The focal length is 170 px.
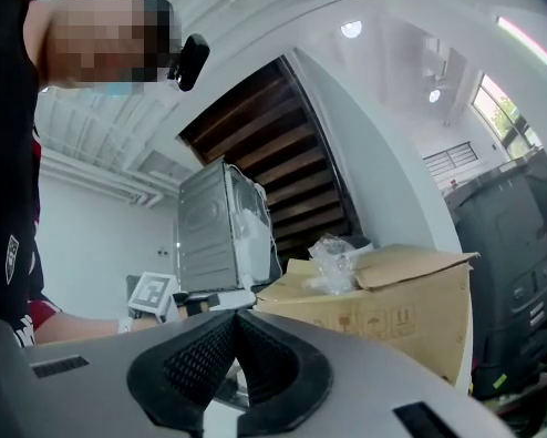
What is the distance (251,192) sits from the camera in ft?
4.070

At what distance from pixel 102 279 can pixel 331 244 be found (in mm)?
2414

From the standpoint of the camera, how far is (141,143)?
1.329 meters

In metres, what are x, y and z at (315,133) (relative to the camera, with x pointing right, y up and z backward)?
(0.430, 0.841, -1.580)

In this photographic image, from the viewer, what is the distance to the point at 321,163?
1809 millimetres

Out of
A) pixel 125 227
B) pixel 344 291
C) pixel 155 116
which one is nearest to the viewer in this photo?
pixel 344 291

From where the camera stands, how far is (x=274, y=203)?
2.093 metres

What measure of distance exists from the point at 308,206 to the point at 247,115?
126.6 cm

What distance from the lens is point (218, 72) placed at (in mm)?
1045

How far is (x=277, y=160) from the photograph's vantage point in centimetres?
182.6

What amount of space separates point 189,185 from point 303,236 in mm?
1806

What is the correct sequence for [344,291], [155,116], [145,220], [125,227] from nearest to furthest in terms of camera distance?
[344,291] → [155,116] → [125,227] → [145,220]

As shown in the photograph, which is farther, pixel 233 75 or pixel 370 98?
pixel 233 75

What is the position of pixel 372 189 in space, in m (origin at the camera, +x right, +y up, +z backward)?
(0.676, 0.202, -1.085)

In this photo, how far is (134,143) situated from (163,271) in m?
1.798

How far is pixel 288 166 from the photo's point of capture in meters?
1.839

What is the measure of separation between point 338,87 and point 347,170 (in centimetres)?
113.4

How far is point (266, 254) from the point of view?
1041 mm

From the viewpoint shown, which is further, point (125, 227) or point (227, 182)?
point (125, 227)

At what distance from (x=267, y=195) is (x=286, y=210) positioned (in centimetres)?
32.3

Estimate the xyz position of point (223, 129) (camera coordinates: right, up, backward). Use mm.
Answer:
(-498, 946, -1574)

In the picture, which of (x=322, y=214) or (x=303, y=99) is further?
(x=322, y=214)

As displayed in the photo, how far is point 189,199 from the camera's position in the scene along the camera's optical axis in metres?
1.082
